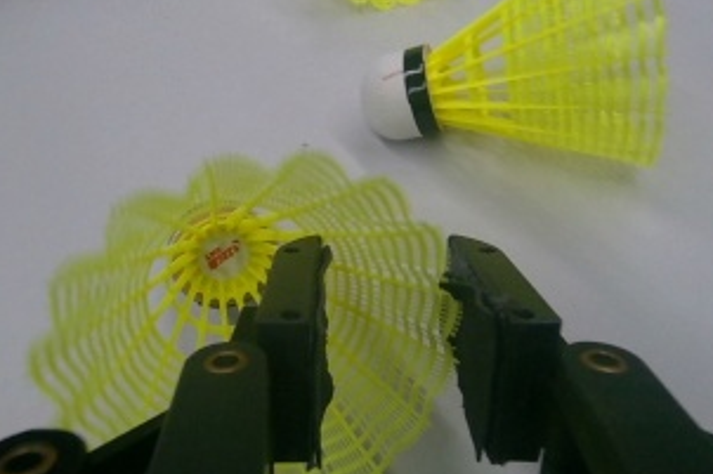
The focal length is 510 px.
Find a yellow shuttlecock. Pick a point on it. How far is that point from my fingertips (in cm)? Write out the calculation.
Where the fingertips would meet: pixel (381, 284), depth ≈ 11.2 cm
Yellow shuttlecock: pixel (546, 76), depth ≈ 12.8 cm
Forward = object depth - fingertip depth = 12.8 - 11.2 = 1.6 cm
Right of the fingertips ≈ 4.3 cm
Down from the fingertips ≈ -5.1 cm
Straight-line distance = sqrt(forward^2 + right^2 + down^2) = sqrt(1.6^2 + 4.3^2 + (-5.1)^2) = 6.9 cm
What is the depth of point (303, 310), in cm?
7.3
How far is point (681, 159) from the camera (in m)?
0.15
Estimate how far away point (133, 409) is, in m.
0.11
